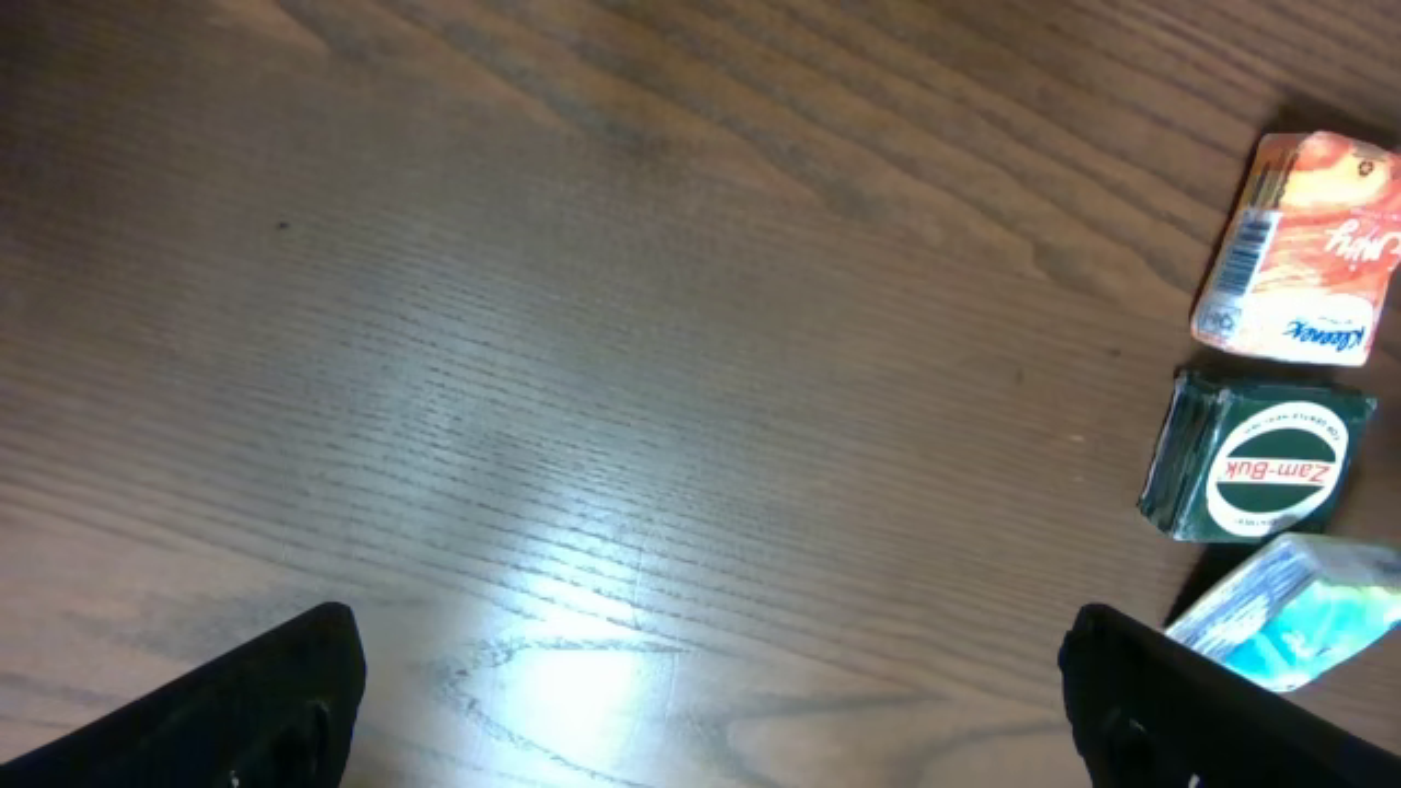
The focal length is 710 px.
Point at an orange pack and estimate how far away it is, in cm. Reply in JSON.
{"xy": [1292, 298], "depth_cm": 24.0}
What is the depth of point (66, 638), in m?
0.267
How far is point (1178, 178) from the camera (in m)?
0.252
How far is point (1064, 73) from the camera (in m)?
0.238
